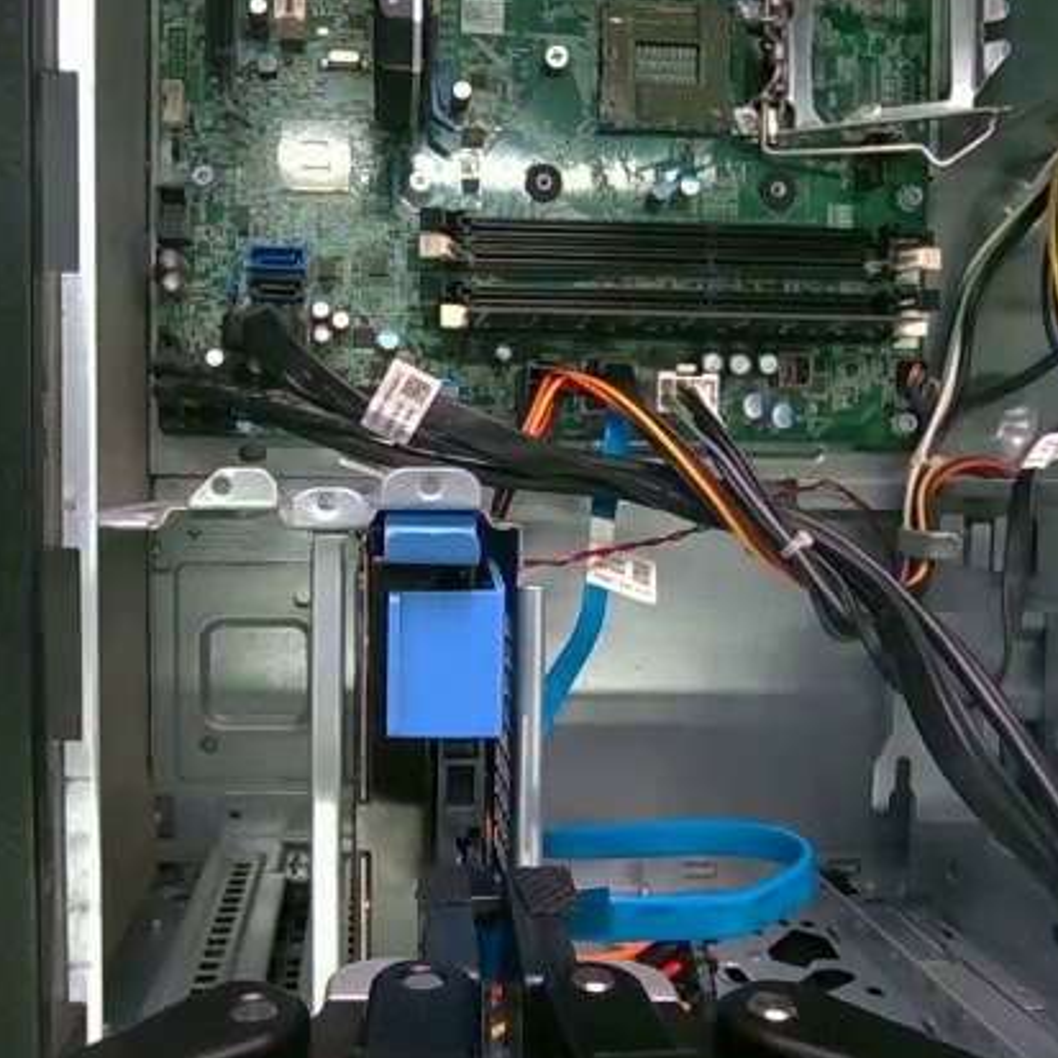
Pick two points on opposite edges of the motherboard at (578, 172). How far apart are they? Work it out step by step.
Physical size ~ 24.4 cm
Endpoints: (154, 172), (926, 172)
Size in the image = 926 - 154 = 772 px
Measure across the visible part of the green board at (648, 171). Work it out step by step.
Physical size ~ 24.4 cm
Endpoints: (154, 171), (923, 171)
Size in the image = 923 - 154 = 769 px
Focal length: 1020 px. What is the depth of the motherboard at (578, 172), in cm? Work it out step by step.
Distance from the camera = focal length * physical size / size in the image = 1020 * 24.4 / 772 = 32.2 cm
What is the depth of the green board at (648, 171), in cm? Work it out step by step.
Distance from the camera = focal length * physical size / size in the image = 1020 * 24.4 / 769 = 32.4 cm
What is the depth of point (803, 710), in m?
0.349
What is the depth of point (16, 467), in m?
0.159
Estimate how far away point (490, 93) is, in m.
0.317
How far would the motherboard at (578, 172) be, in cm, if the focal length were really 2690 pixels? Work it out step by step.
Distance from the camera = focal length * physical size / size in the image = 2690 * 24.4 / 772 = 85.0 cm
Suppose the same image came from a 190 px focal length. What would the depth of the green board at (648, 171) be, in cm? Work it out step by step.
Distance from the camera = focal length * physical size / size in the image = 190 * 24.4 / 769 = 6.0 cm
